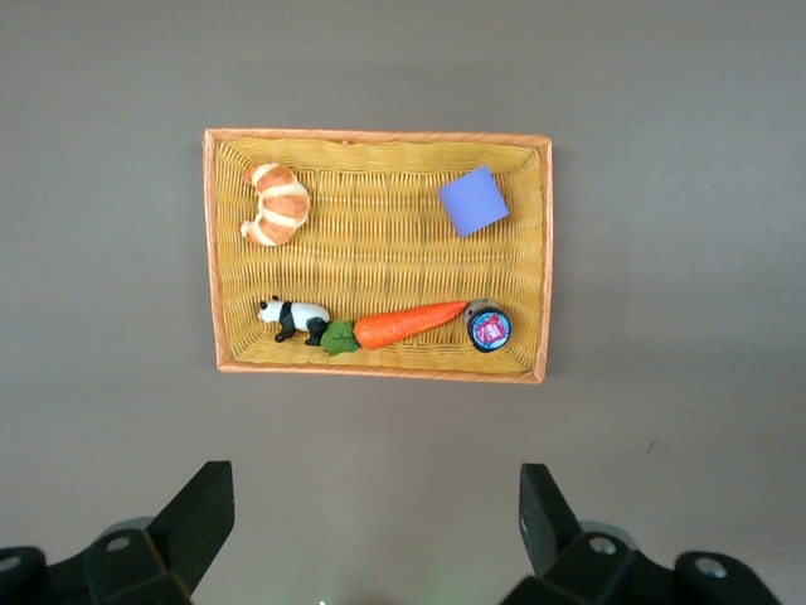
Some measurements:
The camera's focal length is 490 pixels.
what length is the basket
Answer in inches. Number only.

15.7

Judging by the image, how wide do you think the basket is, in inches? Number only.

11.0

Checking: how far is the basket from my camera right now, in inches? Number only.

24.5

